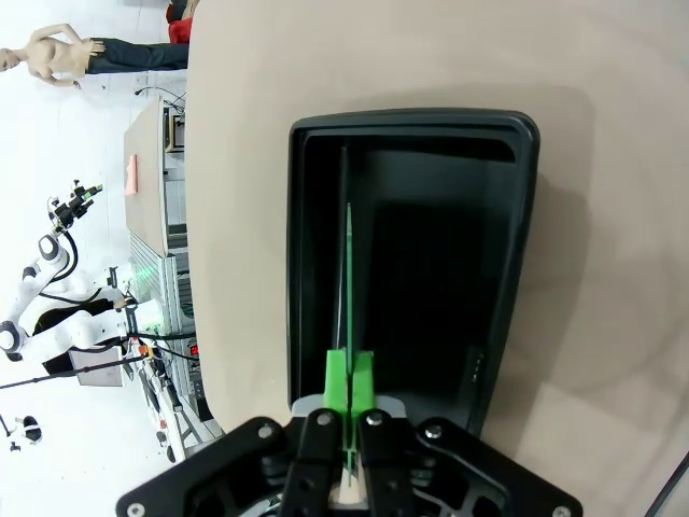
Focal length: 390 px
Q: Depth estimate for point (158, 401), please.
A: around 170.7 cm
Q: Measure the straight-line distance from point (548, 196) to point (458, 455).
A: around 9.7 cm
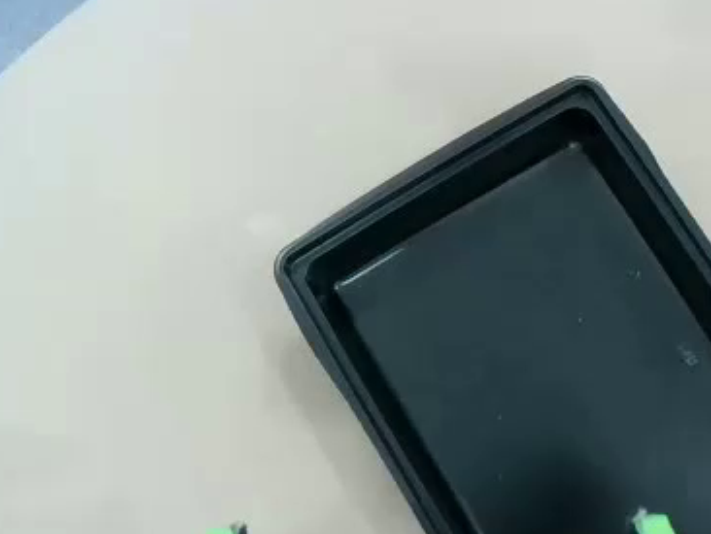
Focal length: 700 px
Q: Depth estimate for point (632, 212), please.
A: around 25.4 cm
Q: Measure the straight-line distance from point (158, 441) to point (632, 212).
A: around 21.4 cm
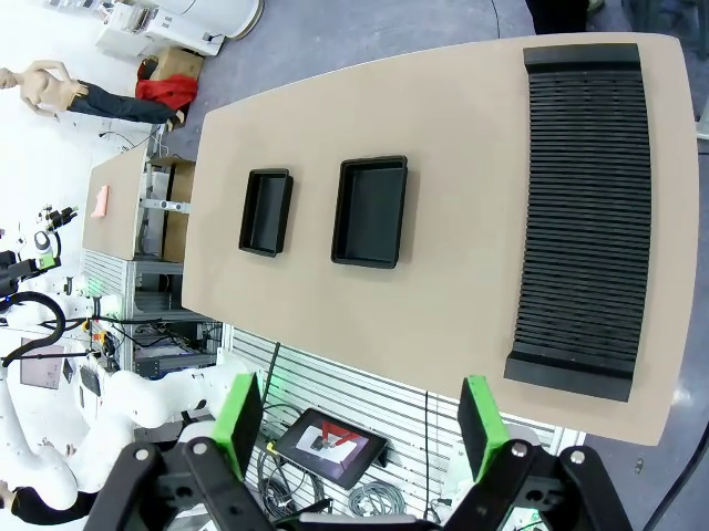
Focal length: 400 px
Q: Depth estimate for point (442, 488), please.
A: around 72.8 cm
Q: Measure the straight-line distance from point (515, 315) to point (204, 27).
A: around 305.9 cm
